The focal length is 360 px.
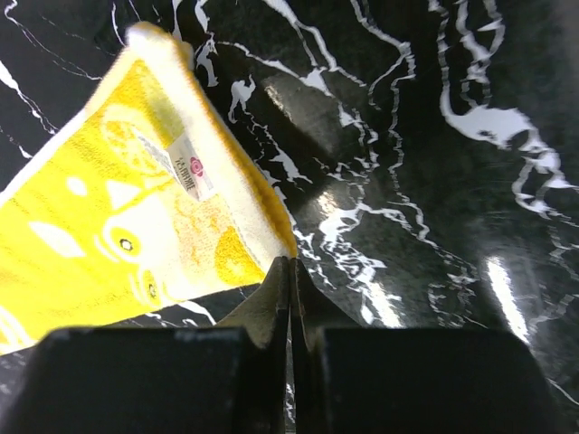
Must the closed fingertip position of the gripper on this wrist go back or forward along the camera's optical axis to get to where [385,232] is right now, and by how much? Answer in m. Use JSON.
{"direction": "forward", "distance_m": 0.028}

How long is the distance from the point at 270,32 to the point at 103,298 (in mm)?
230

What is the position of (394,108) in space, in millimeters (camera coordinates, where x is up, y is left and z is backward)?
(45, -41, -142)

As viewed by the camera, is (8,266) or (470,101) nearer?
(470,101)

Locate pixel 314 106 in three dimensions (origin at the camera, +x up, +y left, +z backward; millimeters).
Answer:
(49, -9, -150)

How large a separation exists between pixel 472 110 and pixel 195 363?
0.140 metres

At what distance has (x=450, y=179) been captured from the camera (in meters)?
0.152

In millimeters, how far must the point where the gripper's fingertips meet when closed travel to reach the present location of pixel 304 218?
43

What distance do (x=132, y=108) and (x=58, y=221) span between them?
0.118 meters

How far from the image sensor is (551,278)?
16.7 centimetres

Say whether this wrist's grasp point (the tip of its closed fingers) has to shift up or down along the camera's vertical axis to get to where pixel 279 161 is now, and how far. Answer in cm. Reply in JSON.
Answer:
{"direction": "up", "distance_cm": 4.8}

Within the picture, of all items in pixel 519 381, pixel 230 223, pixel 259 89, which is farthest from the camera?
pixel 230 223

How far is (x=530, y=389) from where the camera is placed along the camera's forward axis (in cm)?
3.0

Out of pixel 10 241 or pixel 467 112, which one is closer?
pixel 467 112

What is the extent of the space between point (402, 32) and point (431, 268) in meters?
0.113

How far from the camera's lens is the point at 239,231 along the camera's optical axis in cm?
17.6

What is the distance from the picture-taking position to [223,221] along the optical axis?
18.1cm

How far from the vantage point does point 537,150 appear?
13.6cm

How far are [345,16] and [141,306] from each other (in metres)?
0.226

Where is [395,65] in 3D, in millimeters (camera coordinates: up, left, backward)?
(59, -39, -133)

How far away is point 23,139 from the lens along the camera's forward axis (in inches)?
8.30

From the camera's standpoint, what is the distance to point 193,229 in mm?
194

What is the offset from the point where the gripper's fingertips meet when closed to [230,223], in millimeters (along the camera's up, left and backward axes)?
(18, 30, -30)

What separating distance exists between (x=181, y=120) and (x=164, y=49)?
0.030 m

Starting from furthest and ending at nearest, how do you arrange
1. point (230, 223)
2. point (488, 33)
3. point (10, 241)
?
point (10, 241) > point (230, 223) > point (488, 33)

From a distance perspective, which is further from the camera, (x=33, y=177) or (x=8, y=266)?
(x=8, y=266)

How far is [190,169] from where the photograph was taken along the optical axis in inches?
6.77
